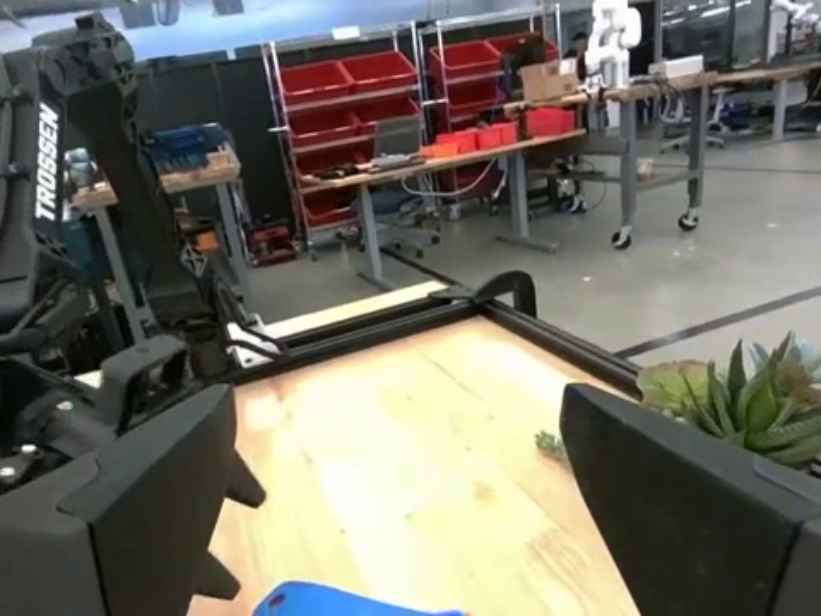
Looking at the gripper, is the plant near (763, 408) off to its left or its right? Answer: right
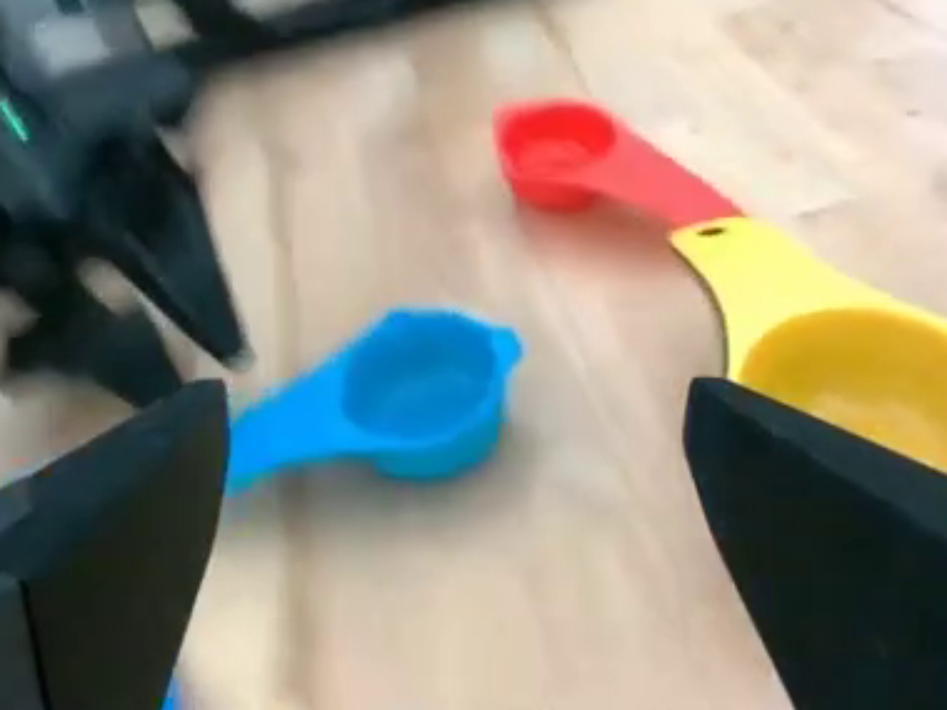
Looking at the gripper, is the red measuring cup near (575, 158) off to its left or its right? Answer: right
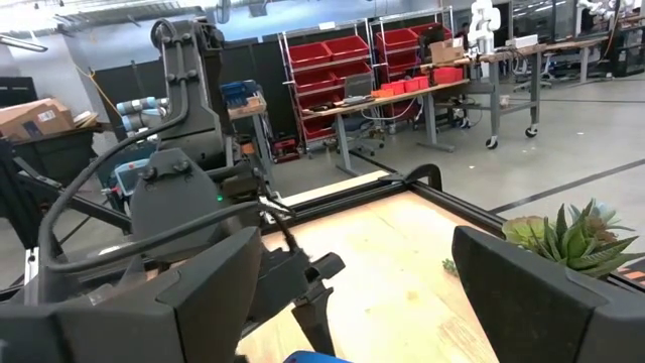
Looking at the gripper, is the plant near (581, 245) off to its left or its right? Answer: right
